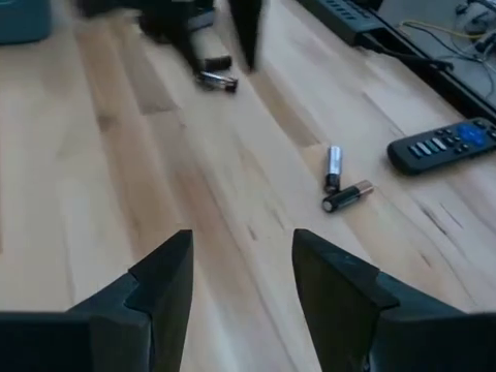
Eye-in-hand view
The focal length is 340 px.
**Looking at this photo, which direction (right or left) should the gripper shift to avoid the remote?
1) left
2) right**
1)

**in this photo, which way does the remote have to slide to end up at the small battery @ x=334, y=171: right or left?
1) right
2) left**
2)

